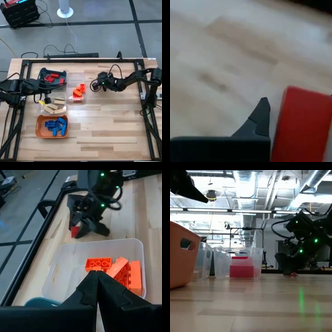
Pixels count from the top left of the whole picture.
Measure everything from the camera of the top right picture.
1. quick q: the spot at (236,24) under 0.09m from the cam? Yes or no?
no
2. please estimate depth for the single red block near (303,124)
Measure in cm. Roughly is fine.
9cm
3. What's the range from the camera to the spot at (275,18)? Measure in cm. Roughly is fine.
15cm
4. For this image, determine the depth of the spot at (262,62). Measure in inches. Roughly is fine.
5in
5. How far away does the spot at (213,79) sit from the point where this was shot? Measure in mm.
118mm
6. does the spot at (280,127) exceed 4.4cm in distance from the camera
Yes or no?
yes
